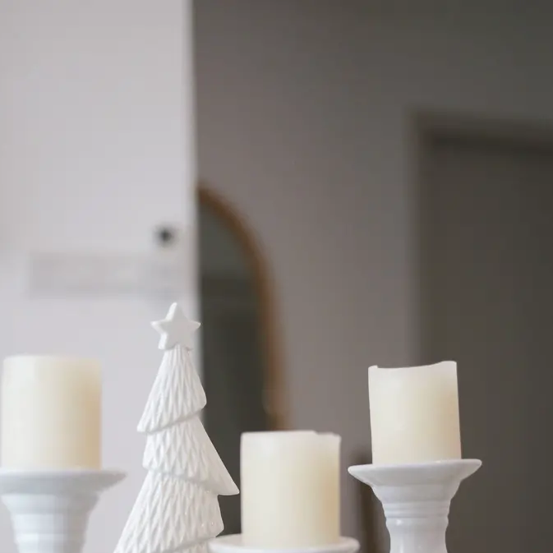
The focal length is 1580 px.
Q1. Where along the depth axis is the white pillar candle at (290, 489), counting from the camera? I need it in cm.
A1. 103

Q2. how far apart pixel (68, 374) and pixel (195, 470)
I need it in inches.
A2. 6

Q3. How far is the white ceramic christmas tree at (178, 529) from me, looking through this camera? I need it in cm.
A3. 117

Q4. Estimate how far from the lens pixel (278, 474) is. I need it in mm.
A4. 1039

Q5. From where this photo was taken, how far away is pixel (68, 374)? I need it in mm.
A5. 1095

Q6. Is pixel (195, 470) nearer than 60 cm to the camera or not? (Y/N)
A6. N

